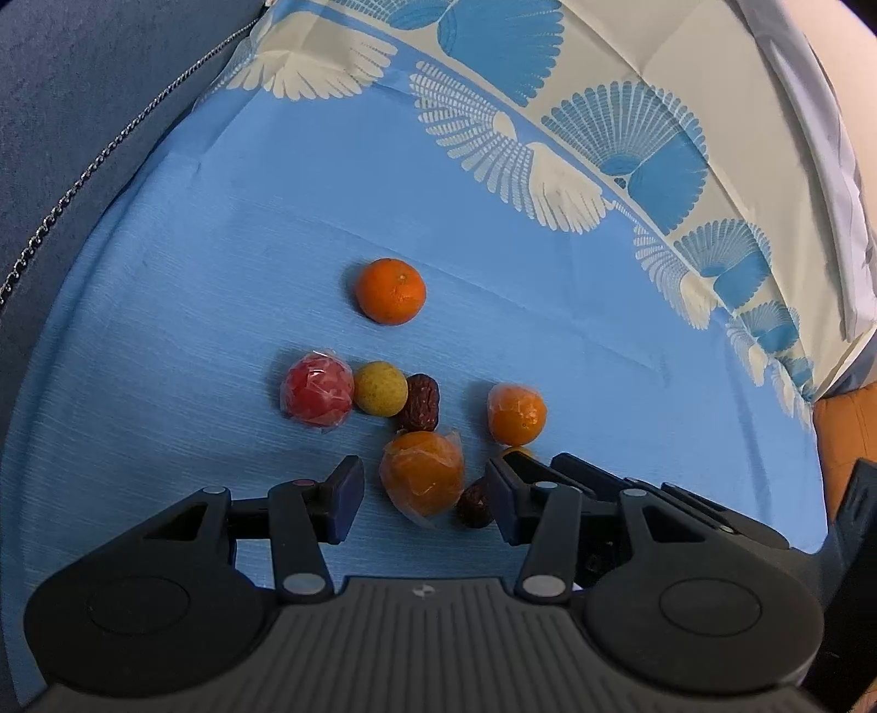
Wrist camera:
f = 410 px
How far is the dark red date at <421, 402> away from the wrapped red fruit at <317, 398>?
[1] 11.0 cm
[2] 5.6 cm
2

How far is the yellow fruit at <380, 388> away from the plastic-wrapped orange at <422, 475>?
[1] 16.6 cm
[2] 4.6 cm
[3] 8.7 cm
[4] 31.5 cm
2

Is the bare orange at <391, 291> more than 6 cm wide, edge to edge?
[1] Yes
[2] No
2

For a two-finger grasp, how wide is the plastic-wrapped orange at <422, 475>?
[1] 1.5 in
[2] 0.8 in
1

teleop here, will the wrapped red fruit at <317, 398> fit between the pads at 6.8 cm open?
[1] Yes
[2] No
1

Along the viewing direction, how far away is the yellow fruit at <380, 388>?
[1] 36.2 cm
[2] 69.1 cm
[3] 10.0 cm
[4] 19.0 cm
4

